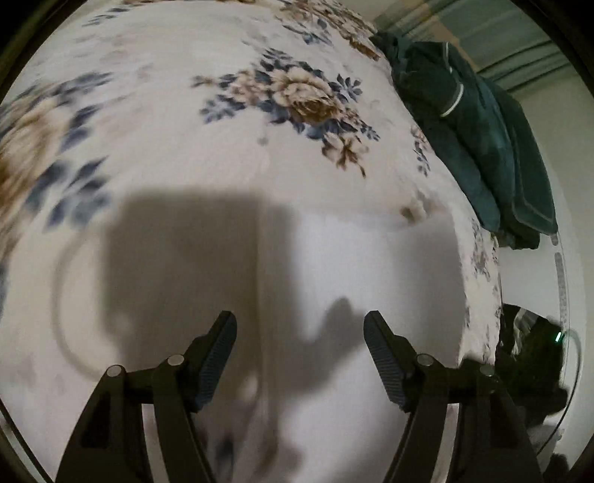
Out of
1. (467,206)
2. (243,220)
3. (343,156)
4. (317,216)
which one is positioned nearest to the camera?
(243,220)

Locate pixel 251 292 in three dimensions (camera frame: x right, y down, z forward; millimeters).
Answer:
(-29, 33, 143)

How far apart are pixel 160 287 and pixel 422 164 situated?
0.412 m

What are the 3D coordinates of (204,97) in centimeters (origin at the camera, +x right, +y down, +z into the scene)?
(-8.1, -12.6, 16.0)

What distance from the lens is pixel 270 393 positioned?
0.127m

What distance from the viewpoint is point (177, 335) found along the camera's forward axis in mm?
111

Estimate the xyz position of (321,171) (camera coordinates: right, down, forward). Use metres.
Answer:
(0.022, -0.064, 0.205)

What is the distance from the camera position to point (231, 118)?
169mm

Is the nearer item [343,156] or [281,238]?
[281,238]

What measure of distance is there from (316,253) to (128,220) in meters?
0.136

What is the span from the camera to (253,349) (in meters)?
0.132

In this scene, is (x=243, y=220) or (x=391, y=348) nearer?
(x=391, y=348)

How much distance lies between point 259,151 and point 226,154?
2.9 cm

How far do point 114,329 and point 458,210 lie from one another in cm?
56.0

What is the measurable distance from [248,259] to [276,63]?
0.245 m

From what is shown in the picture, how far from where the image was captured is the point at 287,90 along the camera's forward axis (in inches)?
8.54

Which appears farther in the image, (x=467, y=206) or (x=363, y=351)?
(x=467, y=206)

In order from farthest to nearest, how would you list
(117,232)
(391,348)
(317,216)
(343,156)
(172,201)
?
(343,156), (317,216), (172,201), (117,232), (391,348)

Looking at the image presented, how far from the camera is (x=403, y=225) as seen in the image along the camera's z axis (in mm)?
252

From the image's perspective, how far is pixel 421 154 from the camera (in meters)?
0.358

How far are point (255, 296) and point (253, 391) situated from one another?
6.4cm

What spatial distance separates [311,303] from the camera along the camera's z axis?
163 millimetres

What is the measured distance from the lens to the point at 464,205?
1.452 feet
